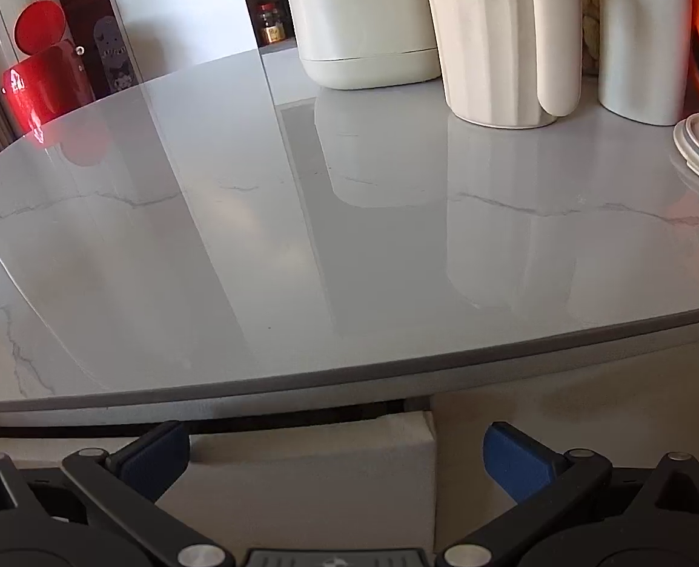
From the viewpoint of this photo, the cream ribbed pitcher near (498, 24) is 22.2 cm away.
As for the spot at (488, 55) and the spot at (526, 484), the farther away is the spot at (488, 55).
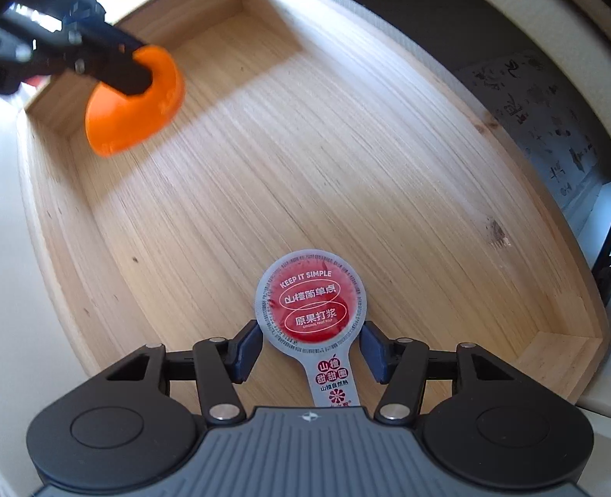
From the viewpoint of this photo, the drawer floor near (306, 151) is 17.1 cm away.
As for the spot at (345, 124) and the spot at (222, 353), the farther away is the spot at (345, 124).
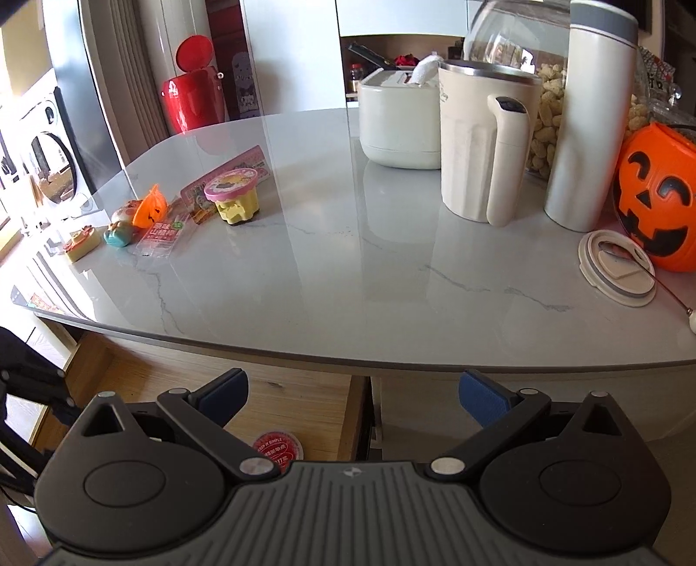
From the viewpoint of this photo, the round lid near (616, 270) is 18.0 cm away.
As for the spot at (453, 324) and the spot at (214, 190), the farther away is the spot at (214, 190).
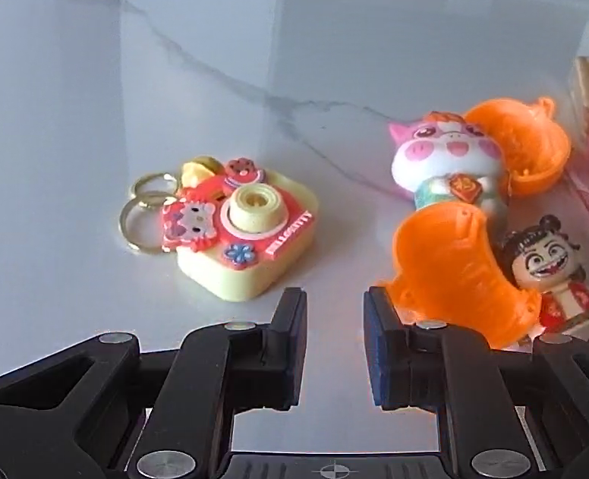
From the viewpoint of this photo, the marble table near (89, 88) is 28.0 cm away.
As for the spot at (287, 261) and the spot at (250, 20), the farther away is the spot at (250, 20).
